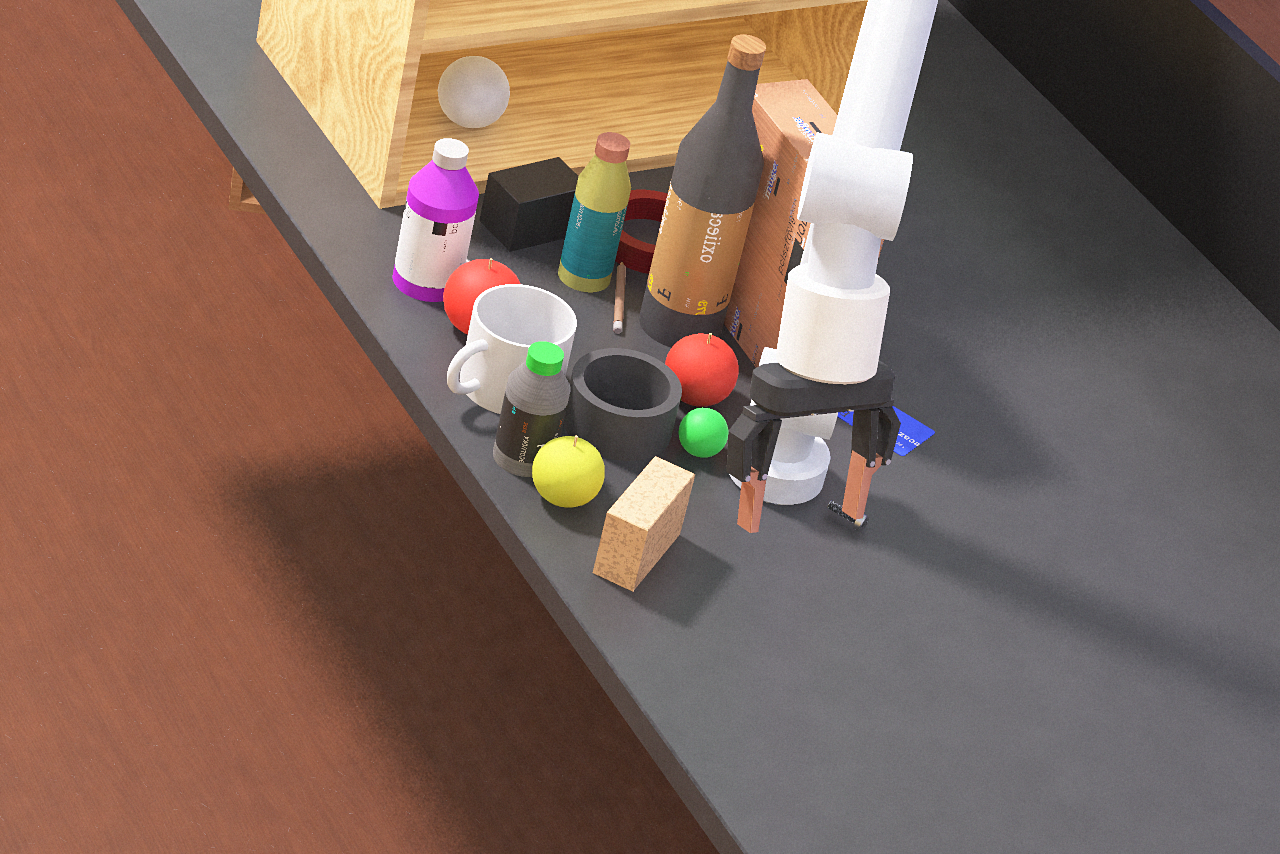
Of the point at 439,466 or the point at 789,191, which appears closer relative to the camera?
the point at 789,191

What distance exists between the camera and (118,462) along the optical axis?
12.919ft

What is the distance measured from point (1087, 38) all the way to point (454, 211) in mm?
797

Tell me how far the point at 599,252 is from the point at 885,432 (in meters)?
0.584

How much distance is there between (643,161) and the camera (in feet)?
10.706

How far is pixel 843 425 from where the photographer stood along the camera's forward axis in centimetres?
300.9

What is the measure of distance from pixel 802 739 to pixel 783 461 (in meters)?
0.306

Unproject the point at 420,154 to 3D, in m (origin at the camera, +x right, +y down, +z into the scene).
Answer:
(-0.206, -0.256, 3.192)

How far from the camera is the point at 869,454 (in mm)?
2543

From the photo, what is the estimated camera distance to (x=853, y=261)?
244.8 centimetres

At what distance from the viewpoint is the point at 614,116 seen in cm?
330.8

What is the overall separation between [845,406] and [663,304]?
1.828 feet

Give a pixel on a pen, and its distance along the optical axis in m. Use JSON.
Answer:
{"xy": [619, 299], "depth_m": 3.080}

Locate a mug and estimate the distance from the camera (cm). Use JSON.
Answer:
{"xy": [507, 339], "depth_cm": 298.5}

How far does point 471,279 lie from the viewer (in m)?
2.971

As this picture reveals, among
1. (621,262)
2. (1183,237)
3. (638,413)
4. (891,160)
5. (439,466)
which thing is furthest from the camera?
(439,466)

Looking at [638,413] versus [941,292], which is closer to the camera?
[638,413]

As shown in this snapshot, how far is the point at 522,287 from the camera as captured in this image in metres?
2.951

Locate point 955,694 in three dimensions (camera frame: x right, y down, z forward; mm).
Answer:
(255, 216, 2751)
